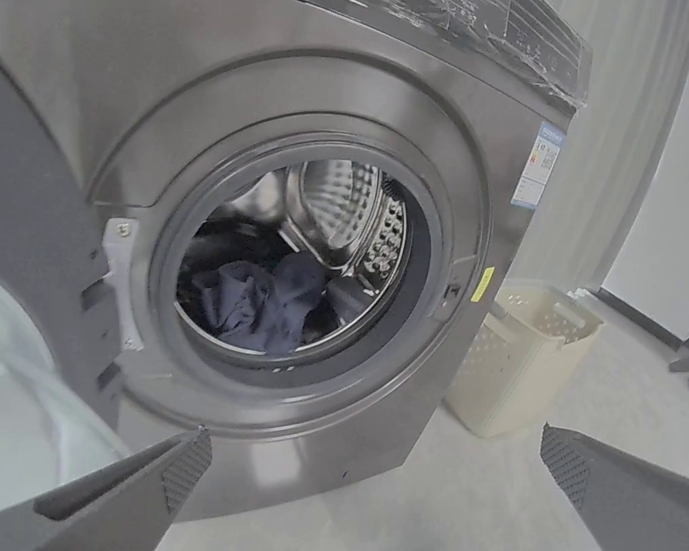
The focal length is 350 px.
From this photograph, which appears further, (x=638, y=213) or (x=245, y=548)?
(x=638, y=213)

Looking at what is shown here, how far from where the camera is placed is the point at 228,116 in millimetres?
243

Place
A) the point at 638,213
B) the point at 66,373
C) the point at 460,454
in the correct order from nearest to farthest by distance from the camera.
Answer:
the point at 66,373
the point at 460,454
the point at 638,213

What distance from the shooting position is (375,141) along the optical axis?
301mm

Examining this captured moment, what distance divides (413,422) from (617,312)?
7.550ft

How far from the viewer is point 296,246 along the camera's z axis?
0.66 meters

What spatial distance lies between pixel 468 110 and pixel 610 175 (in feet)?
5.80

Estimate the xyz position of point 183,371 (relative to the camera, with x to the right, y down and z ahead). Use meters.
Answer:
(-0.168, 0.100, 0.348)

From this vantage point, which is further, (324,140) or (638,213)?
(638,213)

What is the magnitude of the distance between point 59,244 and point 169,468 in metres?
0.15

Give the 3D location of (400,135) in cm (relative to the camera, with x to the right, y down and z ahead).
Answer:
(5.2, -13.1, 31.2)

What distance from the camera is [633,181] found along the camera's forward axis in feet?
5.45

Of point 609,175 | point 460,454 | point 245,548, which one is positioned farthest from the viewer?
point 609,175

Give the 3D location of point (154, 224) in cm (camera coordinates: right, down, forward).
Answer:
(-15.1, -3.9, 26.2)

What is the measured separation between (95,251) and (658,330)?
2.79 m

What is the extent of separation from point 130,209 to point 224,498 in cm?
47.7

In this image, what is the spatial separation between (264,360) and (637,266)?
2.56m

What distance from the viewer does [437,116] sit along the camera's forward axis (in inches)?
12.12

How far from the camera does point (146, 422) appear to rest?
355 mm

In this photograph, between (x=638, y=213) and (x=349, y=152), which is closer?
(x=349, y=152)

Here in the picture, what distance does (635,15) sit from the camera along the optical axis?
1.00 meters

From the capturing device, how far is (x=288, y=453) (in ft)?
1.62

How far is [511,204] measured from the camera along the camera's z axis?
41.5 centimetres
